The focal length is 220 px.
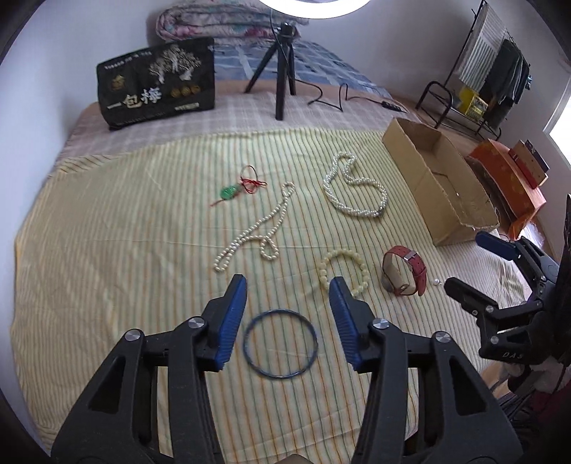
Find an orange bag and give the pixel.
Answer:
(507, 178)

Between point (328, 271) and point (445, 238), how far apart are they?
7.56 inches

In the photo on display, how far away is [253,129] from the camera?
349 mm

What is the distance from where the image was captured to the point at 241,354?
173mm

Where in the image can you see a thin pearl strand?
(250, 236)

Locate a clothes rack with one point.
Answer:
[482, 71]

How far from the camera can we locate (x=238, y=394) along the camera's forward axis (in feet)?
0.49

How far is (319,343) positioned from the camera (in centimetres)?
19.0

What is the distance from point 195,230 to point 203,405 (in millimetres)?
208

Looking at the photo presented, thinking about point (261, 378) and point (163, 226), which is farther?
point (163, 226)

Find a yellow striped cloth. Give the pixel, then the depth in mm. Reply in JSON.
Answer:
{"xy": [107, 232], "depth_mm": 200}

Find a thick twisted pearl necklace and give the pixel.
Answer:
(357, 209)

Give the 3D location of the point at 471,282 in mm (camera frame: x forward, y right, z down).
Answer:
(256, 303, 94)

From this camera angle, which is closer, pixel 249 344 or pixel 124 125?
pixel 249 344

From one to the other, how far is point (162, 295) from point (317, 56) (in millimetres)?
1205

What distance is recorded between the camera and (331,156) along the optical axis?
0.34 m

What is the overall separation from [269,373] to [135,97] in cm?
46.7

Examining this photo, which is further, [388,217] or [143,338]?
[388,217]

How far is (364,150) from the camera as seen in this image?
1.221 feet

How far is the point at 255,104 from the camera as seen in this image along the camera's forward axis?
0.41 meters

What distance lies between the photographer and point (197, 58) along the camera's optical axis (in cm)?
29.0

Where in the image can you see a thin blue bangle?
[282, 311]

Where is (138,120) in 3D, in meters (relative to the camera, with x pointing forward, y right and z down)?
(0.316, -0.284, -0.201)
